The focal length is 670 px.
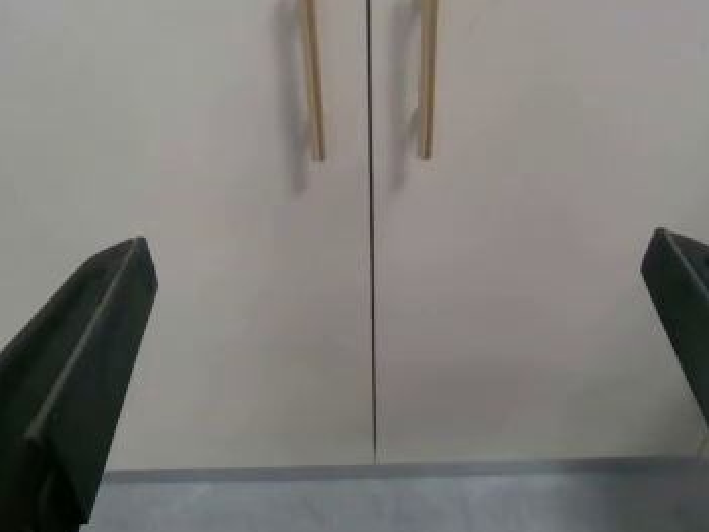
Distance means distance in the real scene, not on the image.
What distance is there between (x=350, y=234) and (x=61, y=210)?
238 mm

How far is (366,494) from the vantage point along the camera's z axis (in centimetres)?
89.9

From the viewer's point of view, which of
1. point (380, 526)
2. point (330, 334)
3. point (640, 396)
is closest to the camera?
point (330, 334)

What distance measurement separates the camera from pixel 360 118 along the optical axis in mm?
492

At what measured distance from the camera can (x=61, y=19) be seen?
1.452ft

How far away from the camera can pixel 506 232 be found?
566 mm

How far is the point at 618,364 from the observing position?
0.684 meters

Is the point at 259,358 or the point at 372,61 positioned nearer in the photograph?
the point at 372,61

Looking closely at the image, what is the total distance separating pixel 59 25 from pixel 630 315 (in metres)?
0.545

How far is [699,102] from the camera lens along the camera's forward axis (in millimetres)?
490

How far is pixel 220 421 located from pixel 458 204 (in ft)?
1.233

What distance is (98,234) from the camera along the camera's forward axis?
559mm

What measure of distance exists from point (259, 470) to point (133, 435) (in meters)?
0.216

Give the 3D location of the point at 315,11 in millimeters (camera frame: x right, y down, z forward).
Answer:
(-26, -168, 440)

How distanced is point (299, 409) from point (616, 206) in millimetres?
385

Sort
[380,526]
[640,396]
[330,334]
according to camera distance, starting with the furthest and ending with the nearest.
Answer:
[380,526] > [640,396] > [330,334]

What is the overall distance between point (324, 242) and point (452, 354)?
0.193 m

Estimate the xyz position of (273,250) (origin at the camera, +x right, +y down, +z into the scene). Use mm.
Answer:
(-71, -13, 573)

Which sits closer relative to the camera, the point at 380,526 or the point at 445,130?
the point at 445,130

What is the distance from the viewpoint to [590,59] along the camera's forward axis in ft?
1.530

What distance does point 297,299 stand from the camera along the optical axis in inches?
24.02

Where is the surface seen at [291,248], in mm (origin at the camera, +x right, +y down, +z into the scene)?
(-55, -15, 572)

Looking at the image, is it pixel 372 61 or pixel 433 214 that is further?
pixel 433 214
